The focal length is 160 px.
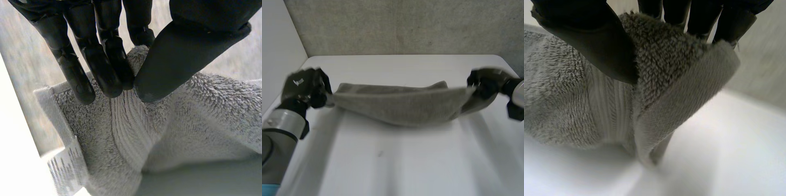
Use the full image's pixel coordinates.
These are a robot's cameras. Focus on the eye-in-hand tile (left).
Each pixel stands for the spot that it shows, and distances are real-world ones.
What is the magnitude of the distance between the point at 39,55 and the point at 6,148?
0.368 m

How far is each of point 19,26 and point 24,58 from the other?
124 mm

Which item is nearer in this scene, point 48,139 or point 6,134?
point 6,134

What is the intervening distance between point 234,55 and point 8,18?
3.311ft

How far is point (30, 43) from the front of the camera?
0.641 metres

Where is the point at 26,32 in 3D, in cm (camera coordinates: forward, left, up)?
(63.4, 41.8, 26.8)

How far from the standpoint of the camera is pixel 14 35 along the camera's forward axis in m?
0.630

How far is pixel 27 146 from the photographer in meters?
0.608

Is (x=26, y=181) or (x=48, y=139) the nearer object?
(x=26, y=181)

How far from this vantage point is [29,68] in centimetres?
65.0

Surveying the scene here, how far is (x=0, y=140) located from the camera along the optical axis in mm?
488

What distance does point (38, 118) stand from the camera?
0.674 meters

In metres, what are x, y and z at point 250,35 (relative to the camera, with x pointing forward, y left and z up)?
(0.790, -0.588, 0.319)

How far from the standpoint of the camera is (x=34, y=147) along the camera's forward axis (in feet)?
2.138

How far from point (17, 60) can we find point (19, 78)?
0.070m

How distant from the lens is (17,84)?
0.648 metres
